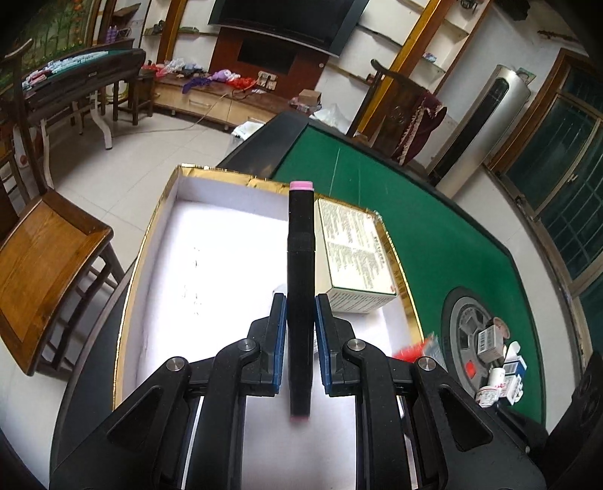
### Straight-line distance, the point at column 468, row 102 to the point at column 292, row 70?
Options: 2.47 m | 1.61 m | 3.79 m
1.61 m

### distance from the point at column 368, row 114 to the point at column 326, row 432?
Options: 2.02 m | 3.67 m
2.02 m

### Estimate depth: the point at column 368, row 114.
Options: 0.96 m | 1.63 m
1.63 m

### Camera-wise, the point at column 326, row 432 or the point at column 292, row 70, which is closer?
Options: the point at column 326, row 432 | the point at column 292, row 70
the point at column 326, row 432

### How much distance separates the camera from the point at column 326, row 158?
Options: 0.19 m | 0.28 m | 0.40 m
0.40 m

### How far does the point at column 381, row 107 lie from the point of view of this shot?
Options: 3.28 m | 1.54 m | 6.99 m
1.54 m

